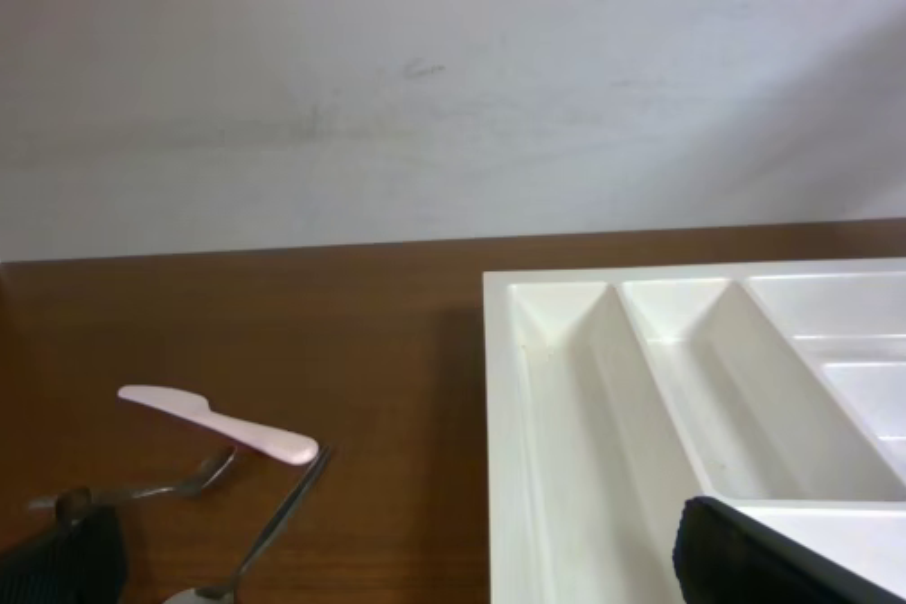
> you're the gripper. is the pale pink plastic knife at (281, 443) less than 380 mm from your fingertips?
yes
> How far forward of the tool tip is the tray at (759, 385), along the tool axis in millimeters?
228 mm
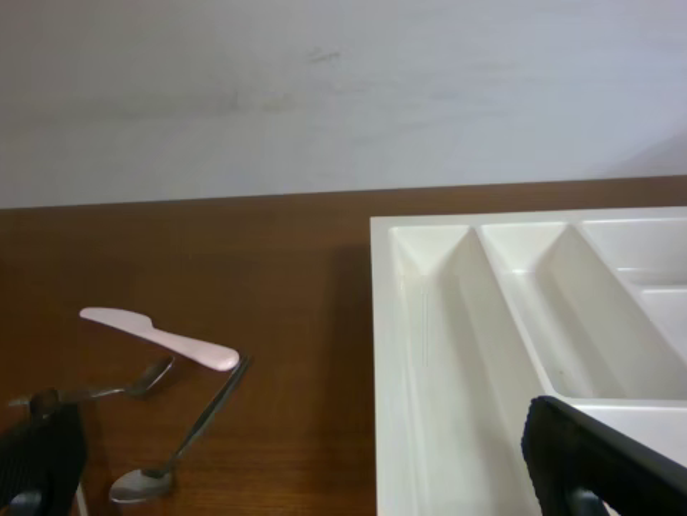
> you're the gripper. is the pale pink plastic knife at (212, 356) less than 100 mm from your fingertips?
no
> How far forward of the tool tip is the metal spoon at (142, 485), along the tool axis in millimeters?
111 mm
